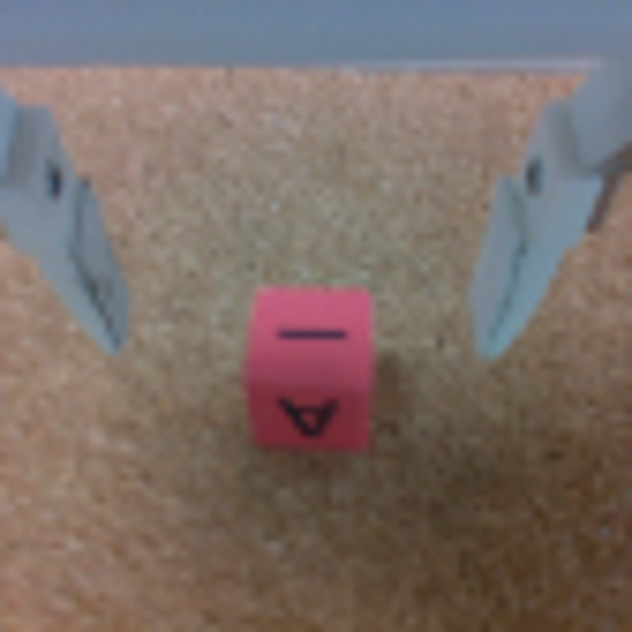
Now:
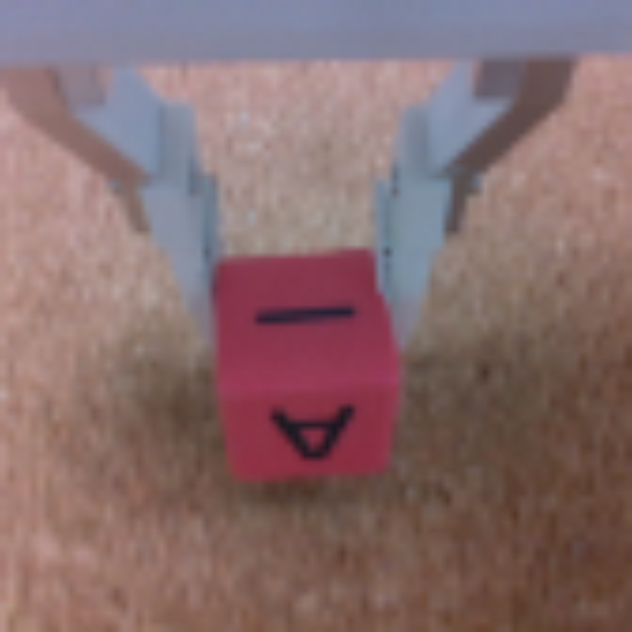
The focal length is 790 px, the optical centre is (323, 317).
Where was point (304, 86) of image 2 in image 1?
[330, 94]
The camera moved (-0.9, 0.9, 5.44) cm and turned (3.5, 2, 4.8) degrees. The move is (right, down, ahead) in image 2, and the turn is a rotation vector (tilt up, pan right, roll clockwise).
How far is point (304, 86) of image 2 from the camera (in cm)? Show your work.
Match in image 1: (330, 94)
Lens distortion: small
With the camera's turn undone = (330, 94) rotated by (-3.5, -2, -4.8) degrees = (286, 146)
Parallax in y = 146 - 86 = 60 px
Pixels from centre = 146 - 317 = -171 px
Depth = (focal length * move down - pixels from centre * move ahead) / parallax = (790 * 0.9 - (-171) * 5.44) / 60 = (711 - (-930.24)) / 60 = 1641.24 / 60 = 27.4 cm
